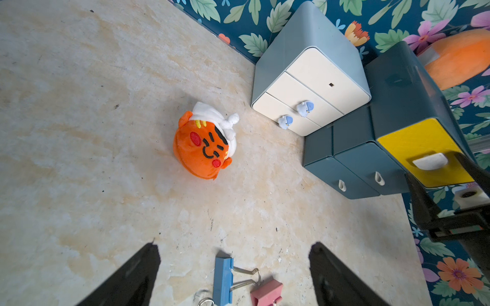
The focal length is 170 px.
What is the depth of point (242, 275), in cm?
26.0
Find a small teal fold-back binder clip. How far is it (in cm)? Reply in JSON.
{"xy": [223, 286], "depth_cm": 23.0}
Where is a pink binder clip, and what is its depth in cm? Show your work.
Pixel: (266, 296)
Edges: (250, 292), (281, 292)
Span in pixels = 281 − 250 = 31 px
Real span ≈ 5.0 cm
Depth = focal length × real span / span in pixels = 170 × 5.0 / 31 = 27.4 cm
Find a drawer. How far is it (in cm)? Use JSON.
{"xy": [288, 90], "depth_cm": 33.2}
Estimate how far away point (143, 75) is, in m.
0.288
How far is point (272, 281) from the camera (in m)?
0.278
